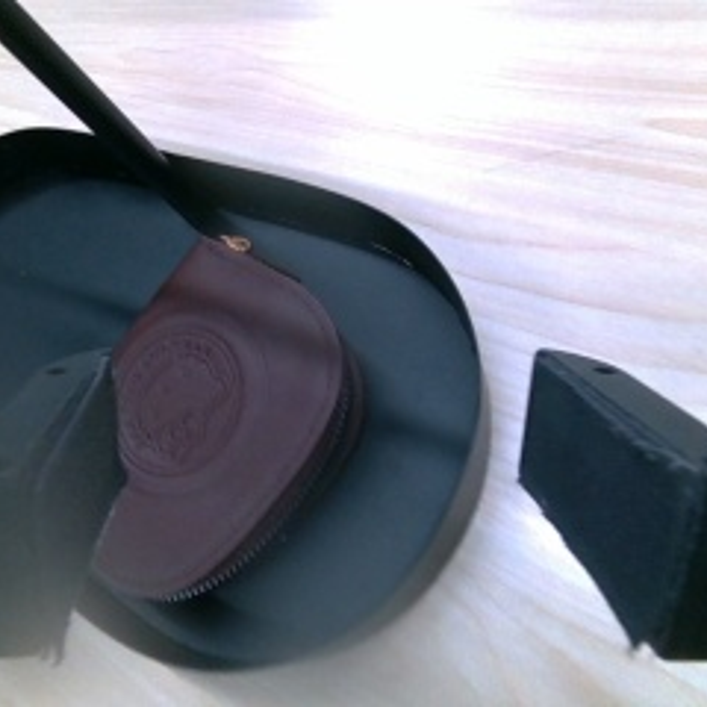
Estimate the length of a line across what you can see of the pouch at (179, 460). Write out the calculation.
True span ≈ 10.3 cm
Opposite edges: (98, 560), (314, 296)
Apparent span = √((314 - 98)² + (560 - 296)²) = 341 px
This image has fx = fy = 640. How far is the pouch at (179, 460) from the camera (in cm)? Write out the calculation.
Distance = focal length · true span / apparent span = 640 · 10.3 / 341 = 19.3 cm
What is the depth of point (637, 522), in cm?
7.5
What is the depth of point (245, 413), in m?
0.186
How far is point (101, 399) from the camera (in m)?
0.091
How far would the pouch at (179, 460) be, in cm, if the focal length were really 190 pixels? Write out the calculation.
Distance = focal length · true span / apparent span = 190 · 10.3 / 341 = 5.7 cm
